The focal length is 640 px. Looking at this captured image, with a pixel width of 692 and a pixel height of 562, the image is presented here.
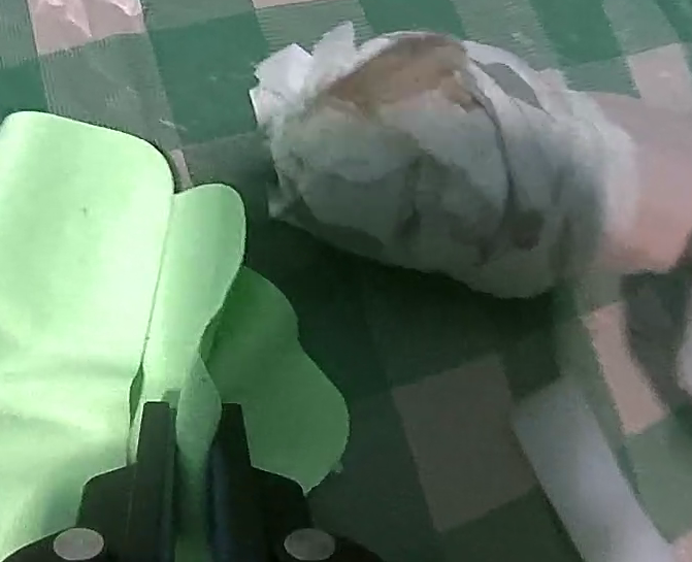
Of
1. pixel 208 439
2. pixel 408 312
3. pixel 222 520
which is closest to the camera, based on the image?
pixel 222 520

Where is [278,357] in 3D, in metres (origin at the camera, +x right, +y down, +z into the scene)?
(-0.014, 0.017, 0.136)

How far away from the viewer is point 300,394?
13.8cm

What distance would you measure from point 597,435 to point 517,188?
0.215ft

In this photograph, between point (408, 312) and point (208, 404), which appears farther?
point (408, 312)

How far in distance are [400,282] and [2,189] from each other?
96mm

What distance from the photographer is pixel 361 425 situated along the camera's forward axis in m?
0.14

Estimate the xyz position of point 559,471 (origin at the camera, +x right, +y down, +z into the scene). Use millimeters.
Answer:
(52, 44, 139)

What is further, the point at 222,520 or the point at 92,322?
the point at 92,322

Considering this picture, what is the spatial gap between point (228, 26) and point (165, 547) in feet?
0.42

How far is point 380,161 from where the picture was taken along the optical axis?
115mm

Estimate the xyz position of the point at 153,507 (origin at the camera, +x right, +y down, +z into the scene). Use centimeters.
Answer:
(-2.7, 3.3, 8.5)

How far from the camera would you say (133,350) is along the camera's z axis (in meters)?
0.12

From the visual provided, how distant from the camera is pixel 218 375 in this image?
0.406 feet

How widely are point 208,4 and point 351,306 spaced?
87 mm

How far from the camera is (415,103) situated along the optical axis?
0.11 meters

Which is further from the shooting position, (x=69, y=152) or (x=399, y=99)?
(x=69, y=152)

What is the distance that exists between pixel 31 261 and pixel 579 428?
130 mm

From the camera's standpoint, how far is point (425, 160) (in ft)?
0.38

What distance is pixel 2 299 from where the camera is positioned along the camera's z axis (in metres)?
0.12

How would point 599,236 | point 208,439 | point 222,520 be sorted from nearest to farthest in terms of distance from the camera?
1. point 222,520
2. point 208,439
3. point 599,236

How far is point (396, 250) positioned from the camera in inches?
5.15

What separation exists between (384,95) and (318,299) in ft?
0.17
